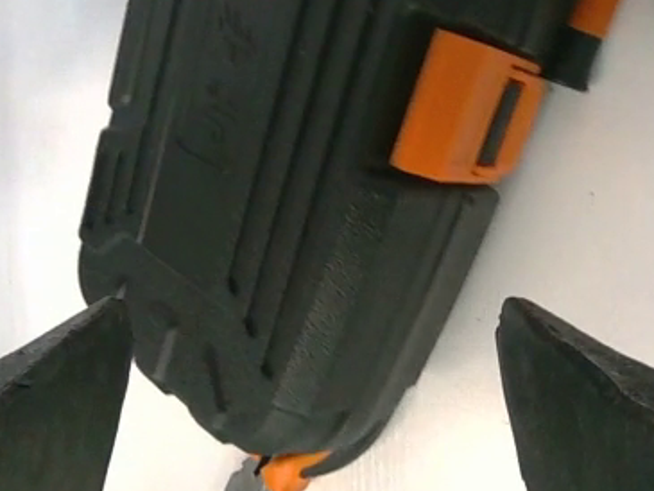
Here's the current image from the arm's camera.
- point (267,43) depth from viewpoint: 20.1 centimeters.
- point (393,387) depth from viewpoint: 22.6 centimeters.
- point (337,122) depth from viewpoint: 18.4 centimeters.
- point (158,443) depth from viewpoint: 40.8 centimeters.
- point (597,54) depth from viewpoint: 21.1 centimeters.
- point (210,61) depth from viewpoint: 21.9 centimeters.
